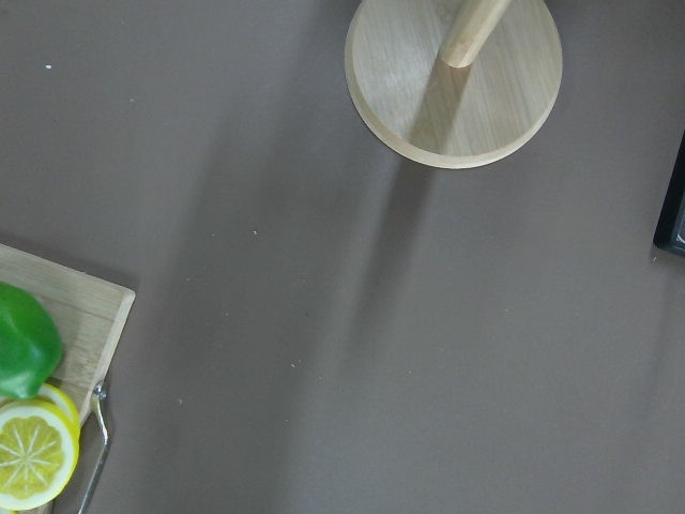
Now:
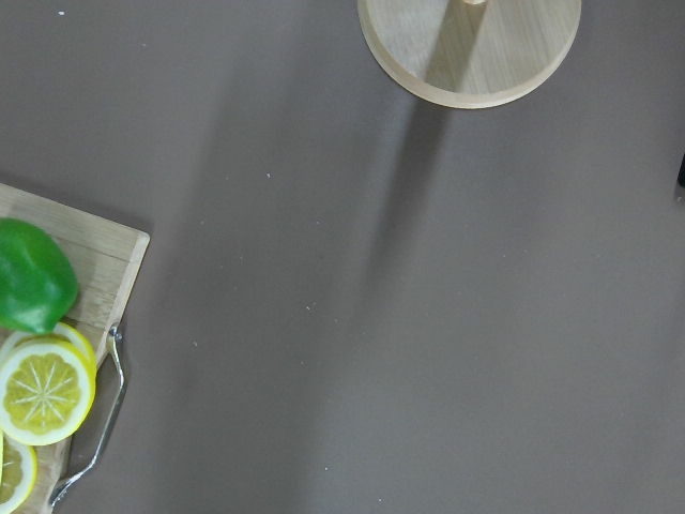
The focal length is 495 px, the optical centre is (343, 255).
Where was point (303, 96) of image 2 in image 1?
[290, 154]
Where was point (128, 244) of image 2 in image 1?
[114, 303]
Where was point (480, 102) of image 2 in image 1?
[463, 163]
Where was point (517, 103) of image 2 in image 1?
[499, 163]
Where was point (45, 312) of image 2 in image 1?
[29, 378]
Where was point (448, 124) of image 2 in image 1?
[432, 184]
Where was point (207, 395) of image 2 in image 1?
[191, 453]
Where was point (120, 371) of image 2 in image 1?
[103, 429]
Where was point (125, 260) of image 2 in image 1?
[110, 320]
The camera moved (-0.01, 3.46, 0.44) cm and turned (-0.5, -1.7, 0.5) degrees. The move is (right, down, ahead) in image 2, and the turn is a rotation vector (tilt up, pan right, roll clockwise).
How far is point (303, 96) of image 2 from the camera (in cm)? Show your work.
Same point in image 1: (290, 154)
Lens distortion: small
Without the rotation = (290, 154) rotated by (0.5, 1.7, -0.5) degrees = (304, 150)
Parallax in y = 150 − 96 = 54 px
Pixels from centre = 150 − 255 = -105 px
Depth = (focal length × move down − pixels from centre × move ahead) / parallax = (495 × 3.46 − (-105) × 0.44) / 54 = (1712.7 − (-46.2)) / 54 = 1758.9 / 54 = 32.6 cm
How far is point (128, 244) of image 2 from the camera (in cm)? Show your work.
Same point in image 1: (114, 303)
Lens distortion: small
Without the rotation = (114, 303) rotated by (0.5, 1.7, -0.5) degrees = (132, 300)
Parallax in y = 300 − 244 = 56 px
Pixels from centre = 300 − 255 = 45 px
Depth = (focal length × move down − pixels from centre × move ahead) / parallax = (495 × 3.46 − 45 × 0.44) / 56 = (1712.7 − 19.8) / 56 = 1692.9 / 56 = 30.2 cm
